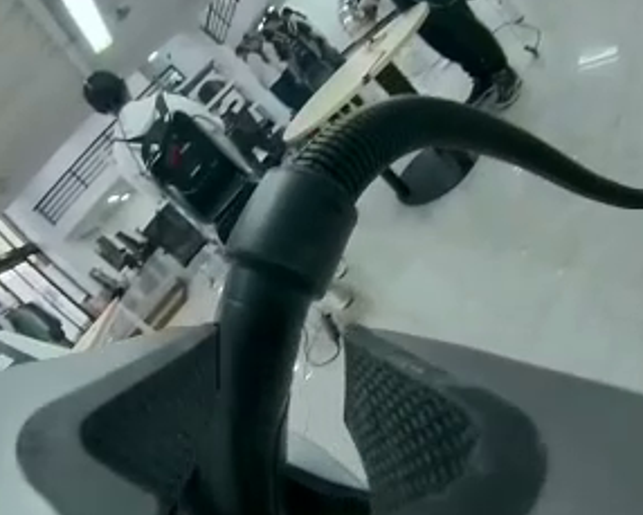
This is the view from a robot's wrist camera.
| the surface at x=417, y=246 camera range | 1.62 m |
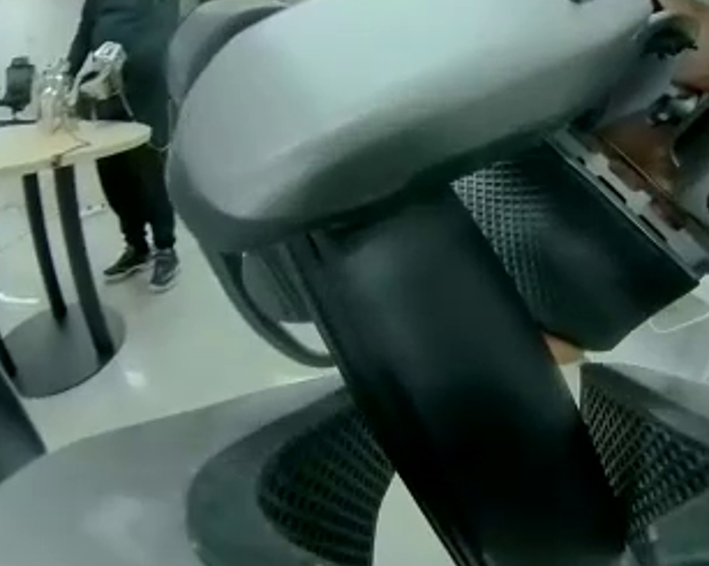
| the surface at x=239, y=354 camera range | 1.37 m |
